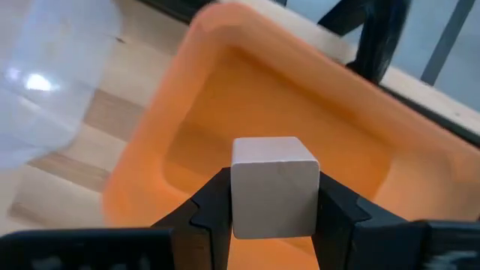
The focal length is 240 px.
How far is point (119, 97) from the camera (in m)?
0.179
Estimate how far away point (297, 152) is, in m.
0.091
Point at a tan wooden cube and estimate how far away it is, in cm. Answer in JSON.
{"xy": [274, 186], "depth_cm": 8.3}
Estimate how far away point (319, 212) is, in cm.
8.0
